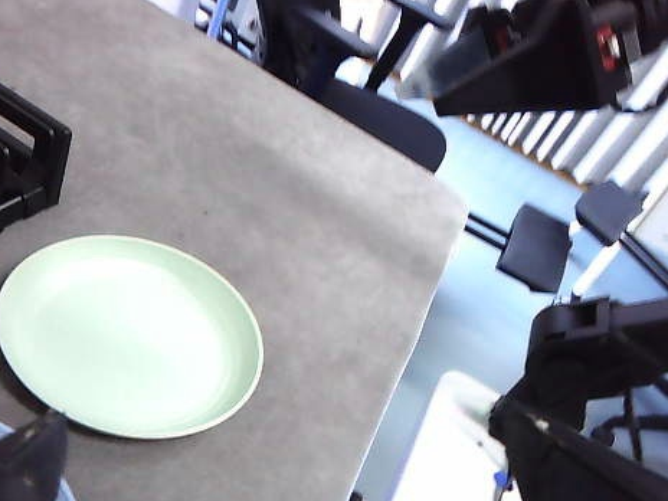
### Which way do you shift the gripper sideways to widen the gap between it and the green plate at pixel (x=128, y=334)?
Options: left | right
right

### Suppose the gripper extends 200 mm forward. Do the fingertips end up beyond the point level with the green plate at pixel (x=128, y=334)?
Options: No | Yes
No

